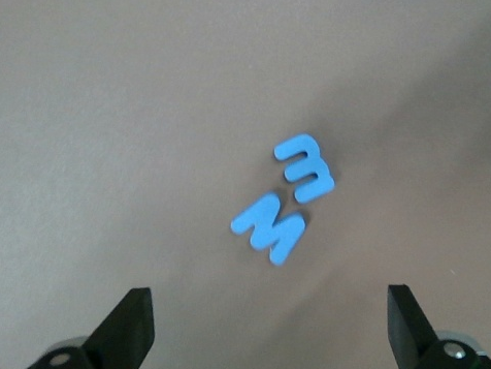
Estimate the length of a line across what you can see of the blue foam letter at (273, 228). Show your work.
Real size ≈ 3.5 cm
Endpoints: (247, 207), (294, 245)
Size in the image = sqrt((294 - 247)^2 + (245 - 207)^2) = 60 px
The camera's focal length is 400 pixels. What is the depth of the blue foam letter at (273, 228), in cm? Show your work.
Depth = focal length * real size / size in the image = 400 * 3.5 / 60 = 23.3 cm
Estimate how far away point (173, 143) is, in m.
0.226
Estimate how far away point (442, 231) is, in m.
0.247
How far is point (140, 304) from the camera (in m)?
0.137
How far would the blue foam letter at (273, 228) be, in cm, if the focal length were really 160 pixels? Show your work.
Depth = focal length * real size / size in the image = 160 * 3.5 / 60 = 9.3 cm
